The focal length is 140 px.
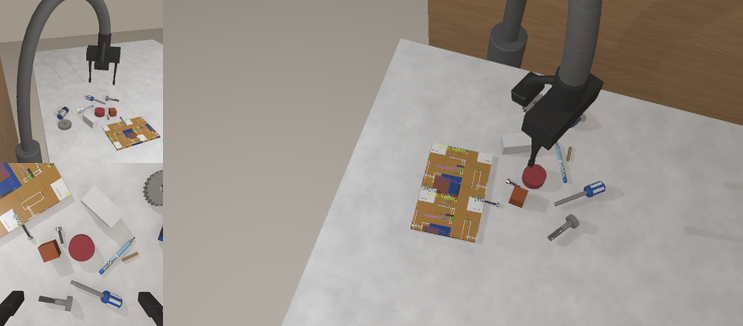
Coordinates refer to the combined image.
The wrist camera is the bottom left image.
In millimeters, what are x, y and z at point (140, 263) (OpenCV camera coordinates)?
(121, 39, 285)

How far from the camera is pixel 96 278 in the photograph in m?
0.291

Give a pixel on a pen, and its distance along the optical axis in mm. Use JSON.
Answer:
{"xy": [116, 256], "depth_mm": 272}

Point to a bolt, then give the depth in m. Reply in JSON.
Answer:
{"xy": [60, 234], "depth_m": 0.260}

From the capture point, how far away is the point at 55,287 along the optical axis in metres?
0.293

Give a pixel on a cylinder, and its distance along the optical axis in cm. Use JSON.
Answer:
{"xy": [81, 247], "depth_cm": 25.2}

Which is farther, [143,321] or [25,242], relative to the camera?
[143,321]

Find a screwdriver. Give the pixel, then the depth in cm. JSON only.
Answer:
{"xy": [104, 296], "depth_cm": 27.6}

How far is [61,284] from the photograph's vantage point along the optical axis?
0.292m

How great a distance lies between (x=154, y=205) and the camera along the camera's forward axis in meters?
0.258

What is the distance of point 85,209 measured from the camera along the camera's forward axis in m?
0.259

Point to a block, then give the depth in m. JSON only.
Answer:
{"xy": [49, 251], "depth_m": 0.245}

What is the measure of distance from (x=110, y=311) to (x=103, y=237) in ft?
0.557

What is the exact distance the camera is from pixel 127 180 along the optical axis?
249 mm

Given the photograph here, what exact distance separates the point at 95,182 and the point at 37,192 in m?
0.106

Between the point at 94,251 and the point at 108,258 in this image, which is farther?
the point at 108,258

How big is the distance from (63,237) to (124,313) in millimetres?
218

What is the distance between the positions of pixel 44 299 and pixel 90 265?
11.4 centimetres

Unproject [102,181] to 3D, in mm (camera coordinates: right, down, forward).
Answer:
(38, -114, 249)

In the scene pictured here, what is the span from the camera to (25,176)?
236 millimetres

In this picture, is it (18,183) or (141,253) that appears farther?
(141,253)

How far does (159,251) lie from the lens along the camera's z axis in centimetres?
28.1
